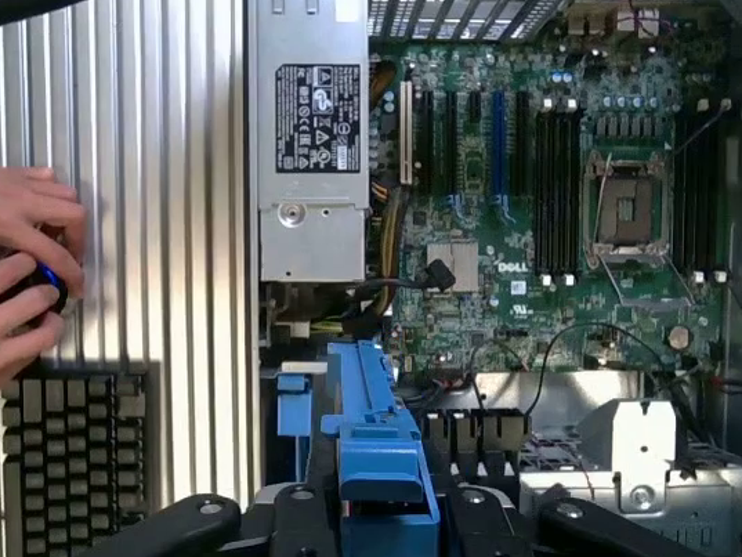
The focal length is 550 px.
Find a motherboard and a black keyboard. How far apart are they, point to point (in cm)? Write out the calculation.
Motherboard: pixel (558, 159), depth ≈ 47.2 cm
Black keyboard: pixel (76, 430), depth ≈ 46.4 cm
Offset across the image ≈ 47.9 cm
Depth offset = 47.2 - 46.4 = 0.8 cm
Straight-line distance = sqrt(offset across the image^2 + depth offset^2) = sqrt(47.9^2 + 0.8^2) = 47.9 cm
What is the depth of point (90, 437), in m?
0.458
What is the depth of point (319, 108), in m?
0.321
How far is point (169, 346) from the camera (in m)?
0.495
